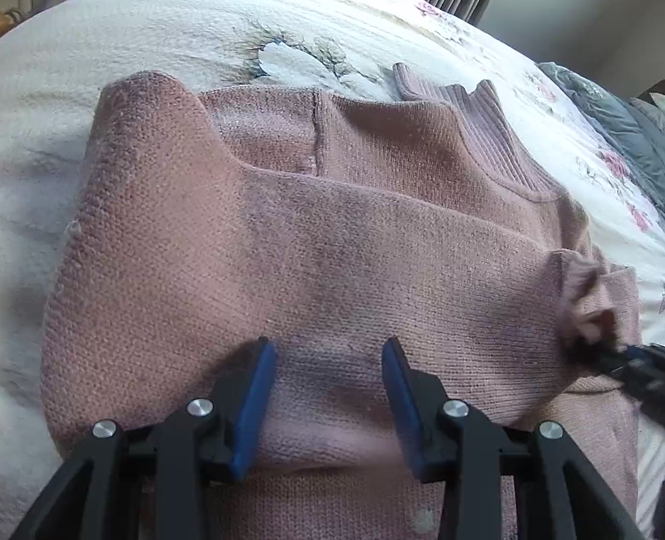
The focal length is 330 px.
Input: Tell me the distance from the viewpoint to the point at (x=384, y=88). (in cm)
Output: It's about 25 cm away.
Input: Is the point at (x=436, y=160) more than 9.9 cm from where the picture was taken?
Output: Yes.
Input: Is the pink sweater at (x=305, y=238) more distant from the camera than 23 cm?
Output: No.
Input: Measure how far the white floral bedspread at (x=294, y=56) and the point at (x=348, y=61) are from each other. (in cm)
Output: That's roughly 6 cm.
